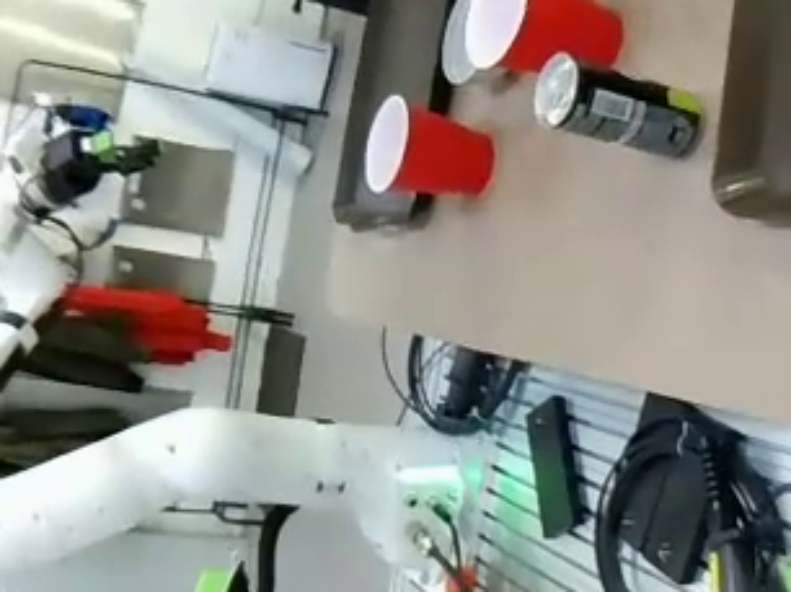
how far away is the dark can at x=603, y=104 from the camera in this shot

It's about 24.2 inches away.

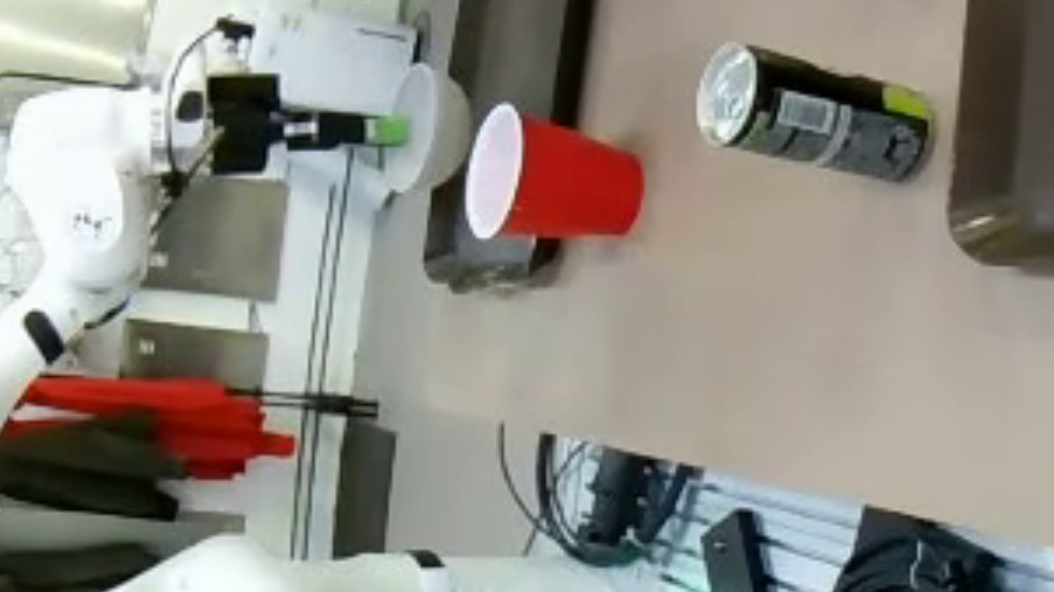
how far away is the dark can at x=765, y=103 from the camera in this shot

It's about 23.1 inches away.

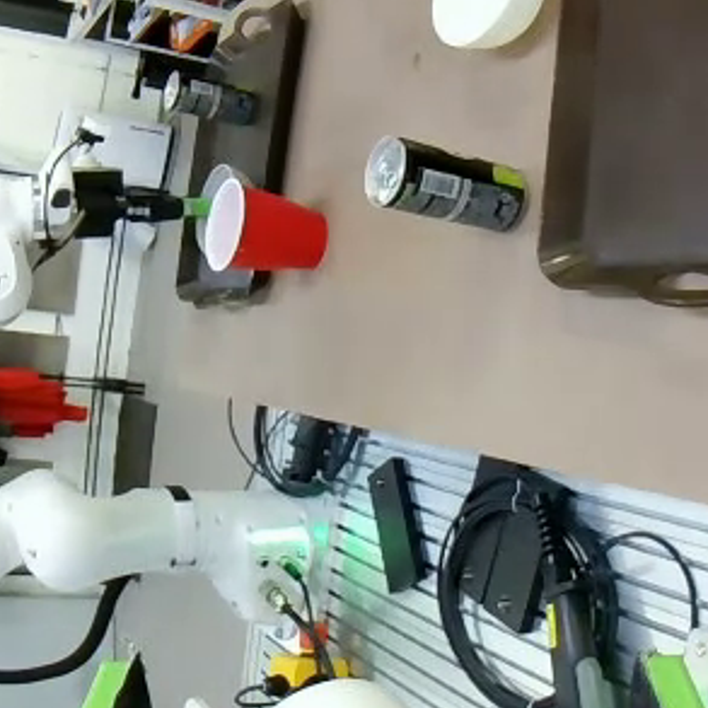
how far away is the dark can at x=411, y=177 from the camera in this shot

It's about 23.1 inches away.

